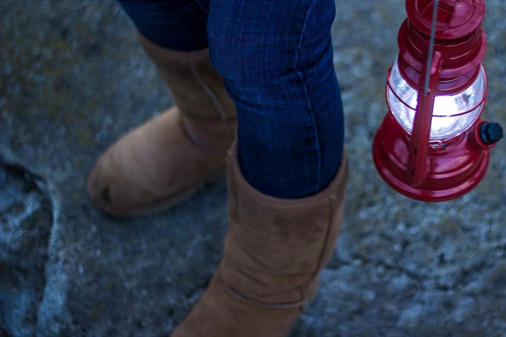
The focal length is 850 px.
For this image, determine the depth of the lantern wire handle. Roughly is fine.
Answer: about 79 cm
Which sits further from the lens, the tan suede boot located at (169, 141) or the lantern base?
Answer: the tan suede boot
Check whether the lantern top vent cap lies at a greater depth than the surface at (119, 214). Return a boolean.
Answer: false
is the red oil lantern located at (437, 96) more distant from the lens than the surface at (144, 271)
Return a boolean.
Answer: false
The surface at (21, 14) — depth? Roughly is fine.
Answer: about 150 cm
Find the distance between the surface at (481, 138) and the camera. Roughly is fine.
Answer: about 92 cm
